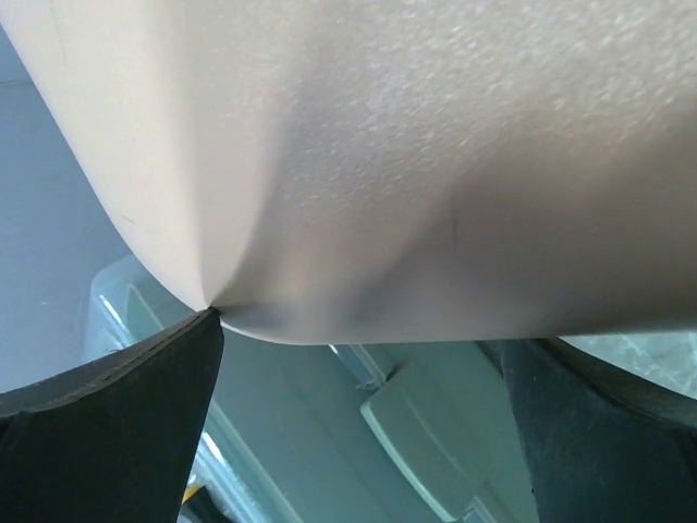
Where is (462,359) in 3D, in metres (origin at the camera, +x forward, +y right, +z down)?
(0.356, 0.088, 0.075)

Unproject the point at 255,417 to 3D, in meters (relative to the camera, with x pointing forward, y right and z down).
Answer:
(0.277, -0.054, 0.091)

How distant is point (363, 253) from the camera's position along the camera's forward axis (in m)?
0.10

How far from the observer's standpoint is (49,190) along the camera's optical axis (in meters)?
0.50

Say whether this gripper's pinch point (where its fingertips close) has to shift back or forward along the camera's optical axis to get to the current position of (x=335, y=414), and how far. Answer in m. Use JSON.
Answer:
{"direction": "forward", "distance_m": 0.143}

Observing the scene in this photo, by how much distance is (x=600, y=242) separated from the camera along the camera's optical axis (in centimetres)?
7.7

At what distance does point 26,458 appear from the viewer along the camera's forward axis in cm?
6.9

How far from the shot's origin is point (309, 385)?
11.63 inches

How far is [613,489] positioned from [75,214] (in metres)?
0.54

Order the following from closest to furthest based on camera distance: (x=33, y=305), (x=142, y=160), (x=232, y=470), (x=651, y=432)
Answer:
(x=651, y=432) → (x=142, y=160) → (x=232, y=470) → (x=33, y=305)

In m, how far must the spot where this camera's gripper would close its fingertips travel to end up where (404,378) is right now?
0.17

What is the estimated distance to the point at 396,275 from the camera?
10.4 centimetres

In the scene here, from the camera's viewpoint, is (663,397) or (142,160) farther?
(142,160)

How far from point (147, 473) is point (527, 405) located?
0.300 ft

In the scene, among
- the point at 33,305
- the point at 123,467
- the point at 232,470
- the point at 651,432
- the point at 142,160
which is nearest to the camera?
the point at 651,432

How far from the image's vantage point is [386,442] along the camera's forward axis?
0.920 ft

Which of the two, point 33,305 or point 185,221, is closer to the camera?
point 185,221

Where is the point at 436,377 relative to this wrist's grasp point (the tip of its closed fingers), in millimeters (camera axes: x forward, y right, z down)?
(175, 57, 63)

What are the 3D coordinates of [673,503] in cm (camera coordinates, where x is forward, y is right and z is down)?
(6.0, 4.4, 3.3)

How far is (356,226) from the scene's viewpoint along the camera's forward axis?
10.0cm

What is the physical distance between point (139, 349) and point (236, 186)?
4.3 cm

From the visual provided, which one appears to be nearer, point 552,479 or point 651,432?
point 651,432

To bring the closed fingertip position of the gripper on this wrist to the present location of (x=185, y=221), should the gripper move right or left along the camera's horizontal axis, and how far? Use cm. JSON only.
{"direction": "left", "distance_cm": 4.7}

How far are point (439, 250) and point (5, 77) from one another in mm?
597

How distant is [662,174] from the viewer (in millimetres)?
66

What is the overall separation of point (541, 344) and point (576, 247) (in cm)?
3.9
